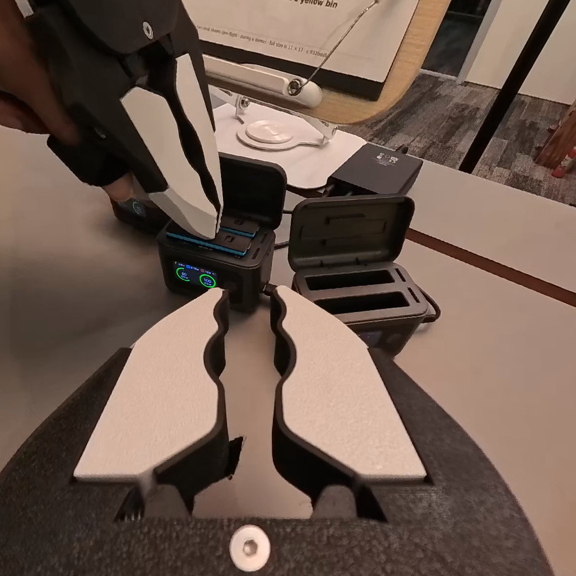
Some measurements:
The scene depth at the table at column 2, row 346 is 20.0 centimeters.
The table at column 2, row 346 lies at a distance from the point at column 141, row 89 of about 18.6 centimeters.
The straight-line distance between the point at column 164, row 114 and the point at column 411, row 369 is 21.0 centimeters.
The point at column 201, row 487 lies at a distance from the point at column 342, row 450 of about 3.2 centimeters.
From the lens, the point at column 504, row 87 is about 124.9 centimeters away.
